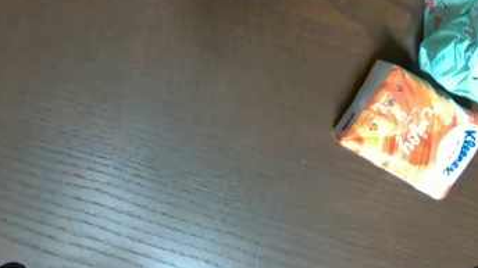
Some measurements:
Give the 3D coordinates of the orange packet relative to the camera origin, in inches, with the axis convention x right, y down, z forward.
(3.5, -0.1, 9.7)
